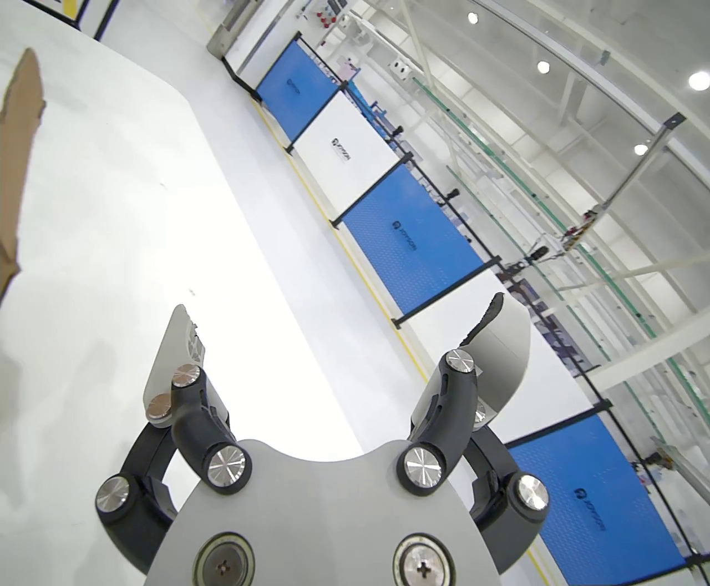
[request] Depth of the spot at <244, 265> from the viewer? Roughly is fine.
[reply] 38 centimetres
[request] Depth of the spot at <153, 149> from the viewer? Roughly is fine.
[reply] 39 centimetres
[request] Depth of the spot at <144, 446> from the viewer? Roughly is fine.
[reply] 8 centimetres
[request] Depth of the spot at <341, 427> from the viewer? Roughly is fine.
[reply] 33 centimetres
